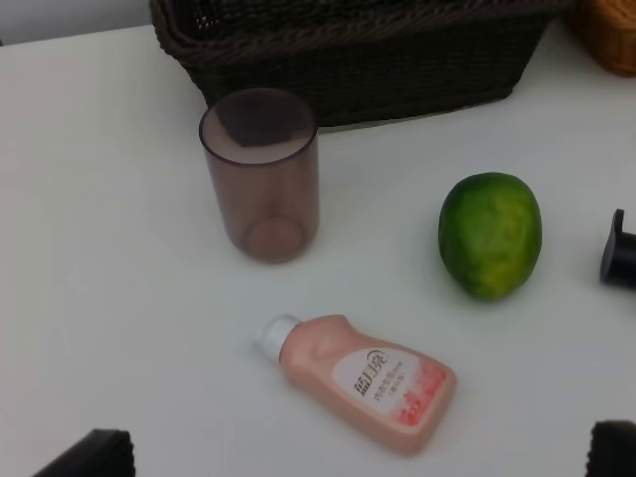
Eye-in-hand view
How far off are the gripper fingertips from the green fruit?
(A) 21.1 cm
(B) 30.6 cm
(B) 30.6 cm
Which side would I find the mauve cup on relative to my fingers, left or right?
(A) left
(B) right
(A) left
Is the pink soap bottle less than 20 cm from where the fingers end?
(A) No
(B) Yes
(A) No
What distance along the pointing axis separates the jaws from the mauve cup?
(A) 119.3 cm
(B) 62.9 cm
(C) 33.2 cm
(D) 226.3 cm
(C) 33.2 cm
